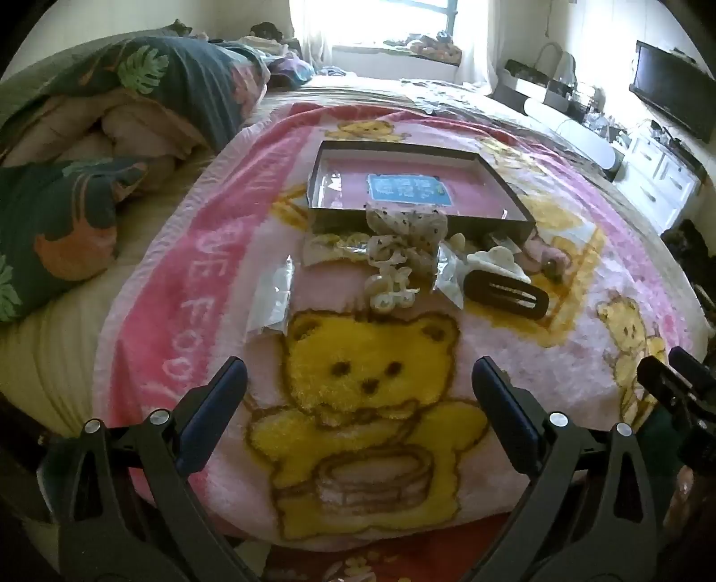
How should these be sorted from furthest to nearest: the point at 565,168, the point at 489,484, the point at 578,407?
the point at 565,168 > the point at 578,407 > the point at 489,484

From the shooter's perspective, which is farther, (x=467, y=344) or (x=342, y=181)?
(x=342, y=181)

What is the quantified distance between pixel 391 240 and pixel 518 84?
2.773 metres

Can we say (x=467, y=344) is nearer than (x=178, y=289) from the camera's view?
Yes

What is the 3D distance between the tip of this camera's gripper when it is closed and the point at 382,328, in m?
0.103

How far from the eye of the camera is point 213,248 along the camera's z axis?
295 mm

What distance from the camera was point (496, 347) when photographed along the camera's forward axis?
217 millimetres

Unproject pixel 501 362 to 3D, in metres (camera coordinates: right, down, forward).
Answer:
(0.124, 0.066, 0.207)

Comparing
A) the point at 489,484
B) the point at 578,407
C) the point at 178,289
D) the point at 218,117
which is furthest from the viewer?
the point at 218,117

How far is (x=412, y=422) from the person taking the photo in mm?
178

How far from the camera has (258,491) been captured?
0.144 metres

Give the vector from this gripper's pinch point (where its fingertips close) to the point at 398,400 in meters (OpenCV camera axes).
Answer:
(0.030, 0.049, 0.057)

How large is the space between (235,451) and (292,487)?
49mm

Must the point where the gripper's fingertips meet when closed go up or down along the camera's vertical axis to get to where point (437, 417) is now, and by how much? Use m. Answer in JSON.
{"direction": "down", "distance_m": 0.062}

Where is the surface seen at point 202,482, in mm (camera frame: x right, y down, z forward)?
(-114, 144, 139)

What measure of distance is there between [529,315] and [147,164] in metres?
0.594

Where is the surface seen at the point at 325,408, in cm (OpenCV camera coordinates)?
(-2.3, 8.7, 18.2)

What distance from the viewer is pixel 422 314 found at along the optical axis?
24.4 cm

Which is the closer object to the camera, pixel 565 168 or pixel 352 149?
pixel 352 149

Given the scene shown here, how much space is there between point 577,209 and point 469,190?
0.292m

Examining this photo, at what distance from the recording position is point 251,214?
13.58 inches

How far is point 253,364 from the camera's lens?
0.667ft

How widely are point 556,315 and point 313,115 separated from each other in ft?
2.205

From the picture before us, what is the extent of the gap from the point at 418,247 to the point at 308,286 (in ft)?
0.377

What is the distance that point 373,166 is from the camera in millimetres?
442

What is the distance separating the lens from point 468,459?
0.537 ft

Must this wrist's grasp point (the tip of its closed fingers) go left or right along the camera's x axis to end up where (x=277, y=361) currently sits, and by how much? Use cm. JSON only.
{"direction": "left", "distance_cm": 6.2}
